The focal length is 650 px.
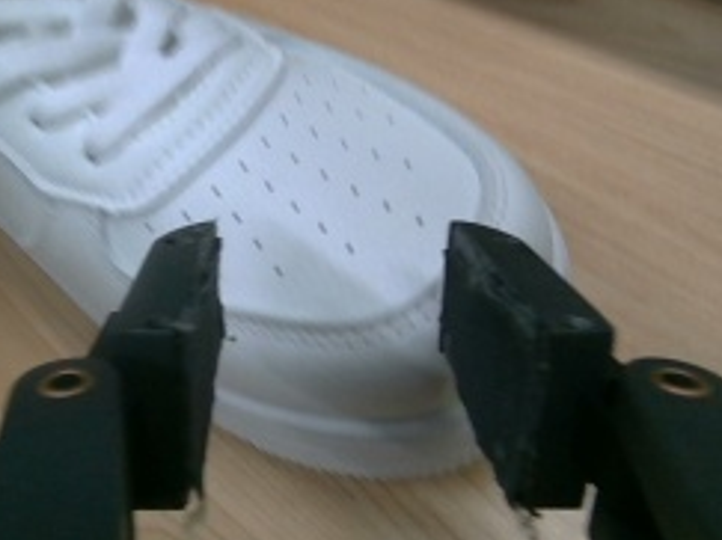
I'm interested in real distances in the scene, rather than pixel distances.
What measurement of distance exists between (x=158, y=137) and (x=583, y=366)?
8.9 cm

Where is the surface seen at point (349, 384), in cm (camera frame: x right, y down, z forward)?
(-0.3, 2.2, 12.8)

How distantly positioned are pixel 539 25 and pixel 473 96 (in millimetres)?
40

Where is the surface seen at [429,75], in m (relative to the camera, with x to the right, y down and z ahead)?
(0.023, -0.068, 0.228)

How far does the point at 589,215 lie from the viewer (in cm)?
19.0

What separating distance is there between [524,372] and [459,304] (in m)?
0.02

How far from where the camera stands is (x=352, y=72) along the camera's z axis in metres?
0.14

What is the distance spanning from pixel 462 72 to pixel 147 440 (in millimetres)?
187

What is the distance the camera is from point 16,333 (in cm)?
19.4

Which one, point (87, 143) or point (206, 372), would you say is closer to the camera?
point (206, 372)

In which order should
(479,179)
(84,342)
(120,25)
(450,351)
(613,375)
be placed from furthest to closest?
(84,342), (120,25), (479,179), (450,351), (613,375)

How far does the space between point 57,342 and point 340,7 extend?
16.7 centimetres

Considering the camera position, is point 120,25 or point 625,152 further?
point 625,152

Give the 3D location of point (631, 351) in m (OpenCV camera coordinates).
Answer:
(0.065, 0.020, 0.168)

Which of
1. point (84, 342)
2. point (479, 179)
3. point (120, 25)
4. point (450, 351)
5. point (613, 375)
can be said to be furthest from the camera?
point (84, 342)

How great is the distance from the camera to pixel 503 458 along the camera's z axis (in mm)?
82

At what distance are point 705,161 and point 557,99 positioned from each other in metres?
0.05

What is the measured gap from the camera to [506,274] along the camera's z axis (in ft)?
0.28

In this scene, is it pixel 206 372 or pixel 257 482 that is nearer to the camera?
pixel 206 372

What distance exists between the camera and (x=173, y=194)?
0.385ft

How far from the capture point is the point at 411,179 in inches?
4.70

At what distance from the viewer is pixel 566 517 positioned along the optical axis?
0.493 ft

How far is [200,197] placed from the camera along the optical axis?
0.386ft
